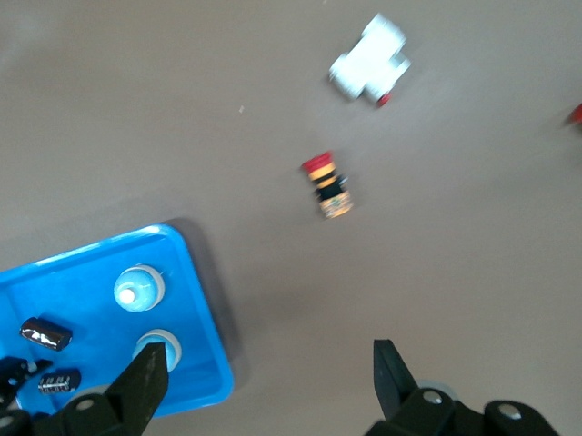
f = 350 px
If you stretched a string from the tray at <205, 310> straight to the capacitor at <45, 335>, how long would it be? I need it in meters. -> My estimate is 0.238 m.
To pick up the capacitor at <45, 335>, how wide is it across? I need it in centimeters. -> 3.2 cm wide.
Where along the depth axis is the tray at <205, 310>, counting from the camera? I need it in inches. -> 18.3 in, roughly.
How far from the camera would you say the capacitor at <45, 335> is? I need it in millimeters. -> Looks like 491 mm.
